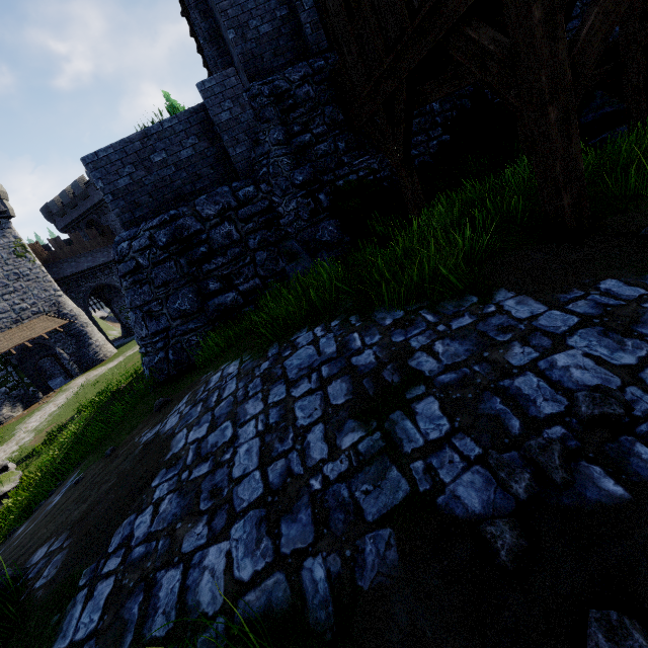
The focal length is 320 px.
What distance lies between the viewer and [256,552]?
2.14 m

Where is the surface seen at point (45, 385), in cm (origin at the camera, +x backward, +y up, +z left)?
(-2694, -509, 2319)

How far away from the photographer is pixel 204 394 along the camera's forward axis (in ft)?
14.5

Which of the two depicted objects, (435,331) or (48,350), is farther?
(48,350)

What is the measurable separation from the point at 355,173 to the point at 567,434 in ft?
27.3

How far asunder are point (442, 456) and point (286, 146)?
838 cm

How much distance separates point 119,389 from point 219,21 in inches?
528

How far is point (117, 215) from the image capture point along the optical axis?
27.4 ft

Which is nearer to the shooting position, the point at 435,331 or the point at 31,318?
the point at 435,331

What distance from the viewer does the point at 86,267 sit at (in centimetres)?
3419

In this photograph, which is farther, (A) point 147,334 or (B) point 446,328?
(A) point 147,334

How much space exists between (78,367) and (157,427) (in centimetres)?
3123

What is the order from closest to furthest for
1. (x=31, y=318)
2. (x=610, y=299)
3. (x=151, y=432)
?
1. (x=610, y=299)
2. (x=151, y=432)
3. (x=31, y=318)

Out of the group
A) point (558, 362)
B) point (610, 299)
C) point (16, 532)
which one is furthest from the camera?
point (16, 532)

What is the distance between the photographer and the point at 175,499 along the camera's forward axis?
2.84 metres

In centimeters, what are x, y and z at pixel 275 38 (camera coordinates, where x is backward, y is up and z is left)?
(-849, 747, 126)

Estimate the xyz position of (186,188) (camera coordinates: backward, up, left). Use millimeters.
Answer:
(-8422, 3514, 3566)

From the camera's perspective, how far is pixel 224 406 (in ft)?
12.3

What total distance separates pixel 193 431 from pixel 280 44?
9.89m

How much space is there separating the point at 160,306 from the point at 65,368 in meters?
28.2

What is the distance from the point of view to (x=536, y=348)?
2.40 m

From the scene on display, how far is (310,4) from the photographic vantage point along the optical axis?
8047 millimetres

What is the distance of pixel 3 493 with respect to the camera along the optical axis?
37.0 feet
